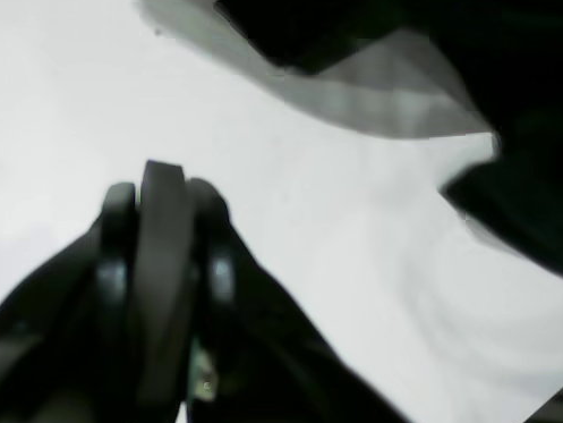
- How far back from the lens is point <414, 127> (centimeters)? Format: JSON
- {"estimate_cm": 38.9}
- So how far is point <40, 51> from point <414, 127> (centimeters)? Format: JSON
- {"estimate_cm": 21.8}
- point <40, 51> further than 13cm from cam
Format: JSON
- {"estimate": true}
- What is the direct line distance between point <299, 339> and point <521, 287> (centimeters)? Format: JSON
- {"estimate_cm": 33.2}
- Depth of point <521, 287> from the viewer (centimeters)? Format: JSON
- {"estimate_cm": 38.4}
- Please tell me the depth of point <299, 339> as seen from the camera. Use centimeters. Format: JSON
- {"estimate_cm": 8.0}
- What is the depth separation between point <17, 135> and point <417, 40>, the farther of the two (centimeters)? Format: JSON
- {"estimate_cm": 8.9}
- Where along the depth axis is point <389, 128>, counting from the camera (centimeters)? Format: JSON
- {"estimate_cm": 38.4}
